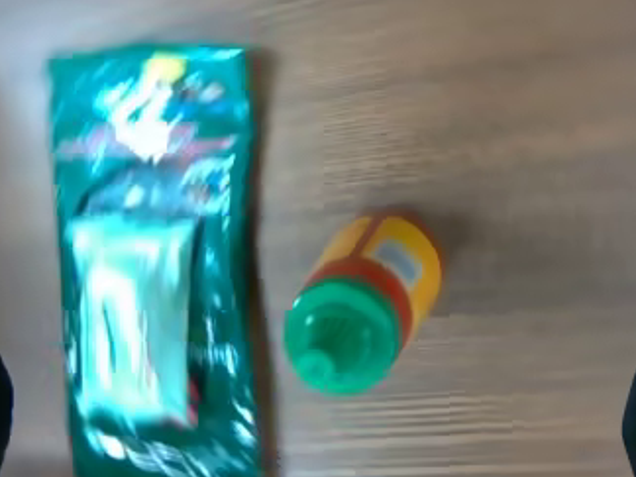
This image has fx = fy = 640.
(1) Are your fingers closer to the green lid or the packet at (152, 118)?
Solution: green lid
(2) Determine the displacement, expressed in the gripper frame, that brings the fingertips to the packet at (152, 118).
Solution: left 10.0 cm, down 6.4 cm, forward 28.2 cm
